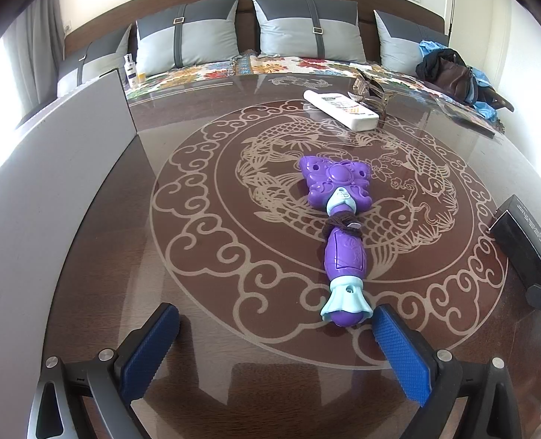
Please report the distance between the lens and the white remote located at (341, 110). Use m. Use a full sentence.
Along the camera's viewing axis, the white remote located at (341, 110) is 0.240 m out.
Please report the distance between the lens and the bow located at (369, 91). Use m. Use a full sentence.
Along the camera's viewing axis, the bow located at (369, 91) is 0.257 m out.
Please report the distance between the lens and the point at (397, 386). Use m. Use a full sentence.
Along the camera's viewing axis, the point at (397, 386) is 0.080 m out.
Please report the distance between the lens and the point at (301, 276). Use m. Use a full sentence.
Along the camera's viewing axis, the point at (301, 276) is 0.124 m out.
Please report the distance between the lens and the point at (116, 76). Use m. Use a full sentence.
Along the camera's viewing axis, the point at (116, 76) is 0.185 m out.
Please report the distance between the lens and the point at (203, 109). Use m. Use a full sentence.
Along the camera's viewing axis, the point at (203, 109) is 0.287 m out.
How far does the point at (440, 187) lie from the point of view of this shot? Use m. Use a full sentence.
Seen from the camera, the point at (440, 187) lies at a depth of 0.178 m.
